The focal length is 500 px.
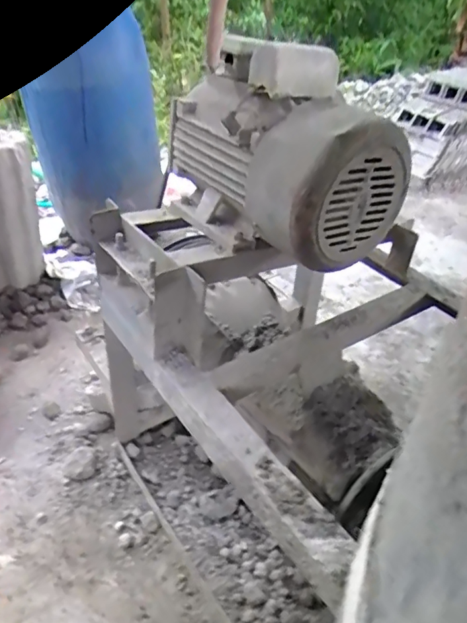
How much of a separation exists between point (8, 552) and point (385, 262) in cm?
111.7

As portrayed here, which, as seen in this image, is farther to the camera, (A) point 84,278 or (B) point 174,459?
(A) point 84,278

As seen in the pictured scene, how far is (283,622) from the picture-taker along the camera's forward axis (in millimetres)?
1015

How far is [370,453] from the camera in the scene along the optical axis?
941 mm

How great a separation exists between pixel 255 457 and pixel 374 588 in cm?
34.4

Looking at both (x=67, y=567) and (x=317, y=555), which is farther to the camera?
(x=67, y=567)

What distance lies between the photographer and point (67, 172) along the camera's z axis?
206.8 cm

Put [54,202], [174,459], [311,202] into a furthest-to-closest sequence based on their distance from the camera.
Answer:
1. [54,202]
2. [174,459]
3. [311,202]

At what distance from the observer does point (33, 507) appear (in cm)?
124.3

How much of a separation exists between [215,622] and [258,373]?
58.3cm

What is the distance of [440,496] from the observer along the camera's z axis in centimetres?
26.7

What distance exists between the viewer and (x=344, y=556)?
594 mm

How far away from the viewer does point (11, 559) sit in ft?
3.693

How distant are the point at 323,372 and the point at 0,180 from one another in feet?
4.391

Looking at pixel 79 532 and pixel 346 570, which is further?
pixel 79 532

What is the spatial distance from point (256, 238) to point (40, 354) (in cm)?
112.5

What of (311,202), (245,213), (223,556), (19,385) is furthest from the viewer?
(19,385)

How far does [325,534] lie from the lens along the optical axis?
63.9 centimetres

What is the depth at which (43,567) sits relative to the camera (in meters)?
1.122

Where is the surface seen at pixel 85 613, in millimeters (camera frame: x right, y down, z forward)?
(-311, 634, 1044)

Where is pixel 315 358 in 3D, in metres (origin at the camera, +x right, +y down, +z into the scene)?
(0.162, 0.094, 0.983)

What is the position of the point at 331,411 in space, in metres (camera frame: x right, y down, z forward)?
(0.188, 0.192, 0.959)

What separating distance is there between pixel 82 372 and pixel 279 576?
2.934 feet
